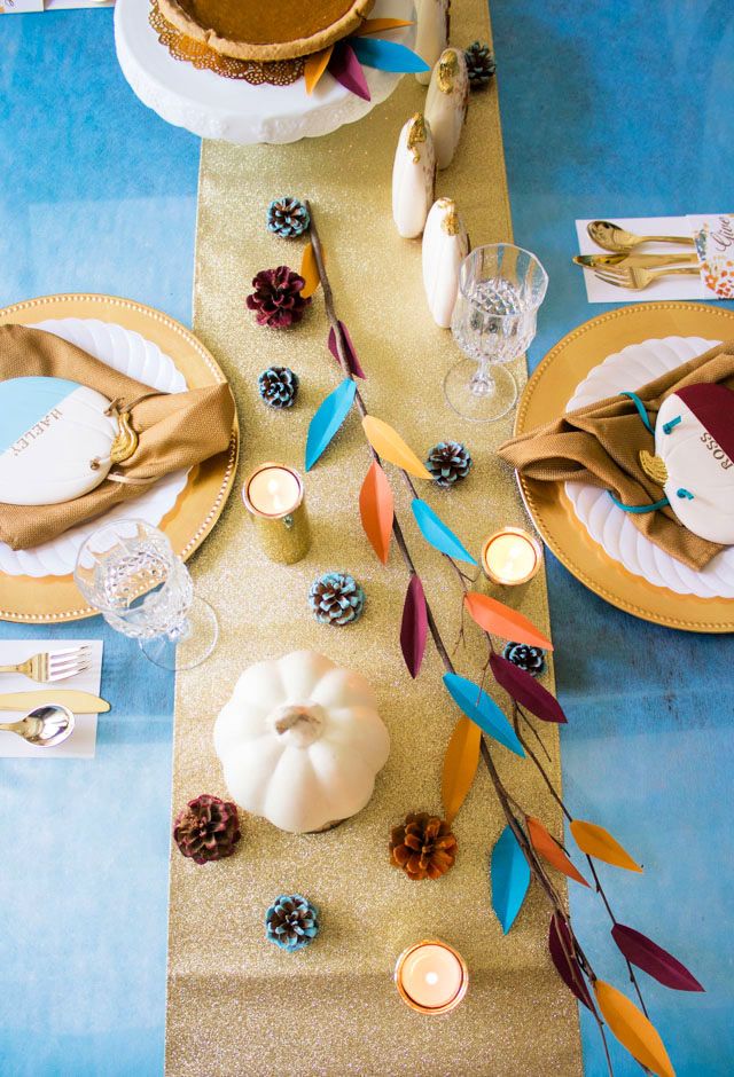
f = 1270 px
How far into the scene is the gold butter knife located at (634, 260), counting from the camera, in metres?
1.355

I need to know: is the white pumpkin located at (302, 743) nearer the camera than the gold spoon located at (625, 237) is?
Yes.

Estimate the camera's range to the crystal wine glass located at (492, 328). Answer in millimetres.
1183

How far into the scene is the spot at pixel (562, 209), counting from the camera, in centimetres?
140.1

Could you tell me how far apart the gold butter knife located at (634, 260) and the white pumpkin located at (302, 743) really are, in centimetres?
66.1

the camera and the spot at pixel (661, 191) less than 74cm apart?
No.

